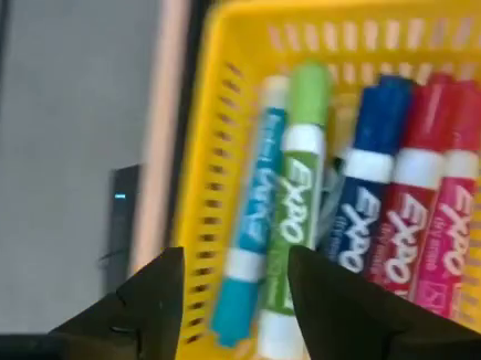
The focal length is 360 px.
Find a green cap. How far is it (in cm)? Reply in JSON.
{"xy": [309, 99], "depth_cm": 14.7}
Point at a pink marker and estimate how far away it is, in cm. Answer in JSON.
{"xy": [437, 290], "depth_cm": 12.3}
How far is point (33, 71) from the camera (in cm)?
147.6
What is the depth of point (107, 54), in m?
1.32
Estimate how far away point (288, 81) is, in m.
0.16
